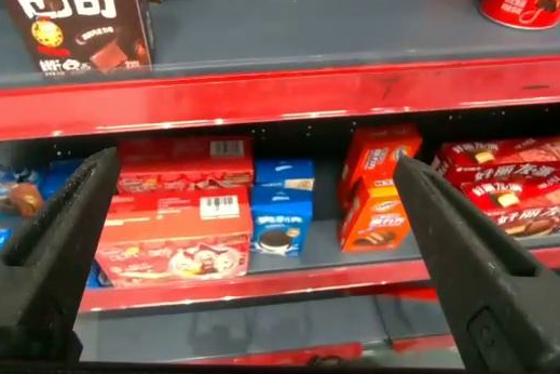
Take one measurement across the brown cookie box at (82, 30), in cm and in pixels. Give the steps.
True size ≈ 9.3 cm
Opposite edges: (19, 30), (149, 30)
Size in pixels = 149 − 19 = 130 px
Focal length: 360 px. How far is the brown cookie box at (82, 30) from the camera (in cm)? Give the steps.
Distance from the camera = focal length × true size / size in pixels = 360 × 9.3 / 130 = 25.8 cm
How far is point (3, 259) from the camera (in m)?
0.080
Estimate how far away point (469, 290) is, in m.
0.088
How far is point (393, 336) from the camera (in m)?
0.948
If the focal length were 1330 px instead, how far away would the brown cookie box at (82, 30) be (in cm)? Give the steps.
Distance from the camera = focal length × true size / size in pixels = 1330 × 9.3 / 130 = 95.1 cm
